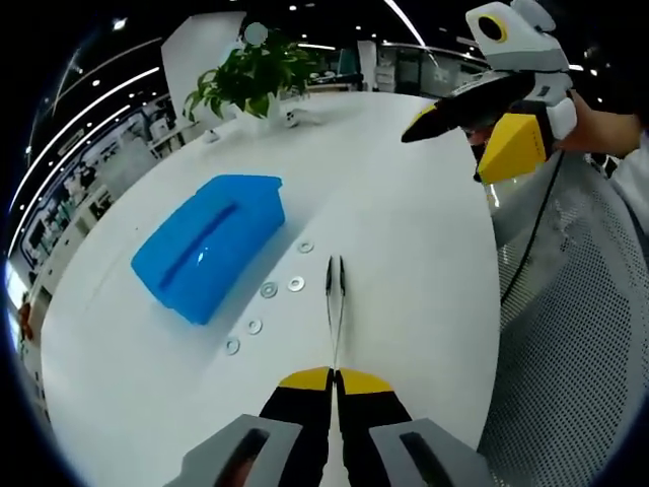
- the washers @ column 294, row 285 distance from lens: 0.188 m
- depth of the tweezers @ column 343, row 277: 0.183 m
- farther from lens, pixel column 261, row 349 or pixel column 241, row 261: Pixel column 241, row 261
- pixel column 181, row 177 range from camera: 0.420 m
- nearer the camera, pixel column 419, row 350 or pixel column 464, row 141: Pixel column 419, row 350
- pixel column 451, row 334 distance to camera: 0.146 m
